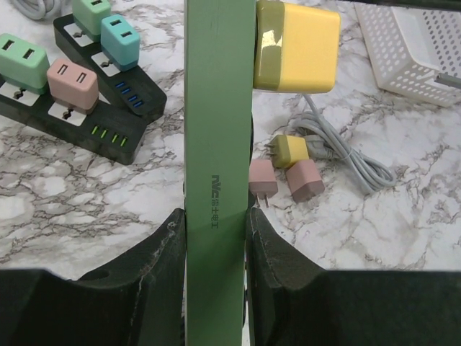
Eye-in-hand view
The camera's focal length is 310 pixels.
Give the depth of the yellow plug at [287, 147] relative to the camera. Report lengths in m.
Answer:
0.420
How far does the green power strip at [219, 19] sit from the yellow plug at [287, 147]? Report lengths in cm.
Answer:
31.7
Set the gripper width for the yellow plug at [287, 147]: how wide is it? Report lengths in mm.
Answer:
49
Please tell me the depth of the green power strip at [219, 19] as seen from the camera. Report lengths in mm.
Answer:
114
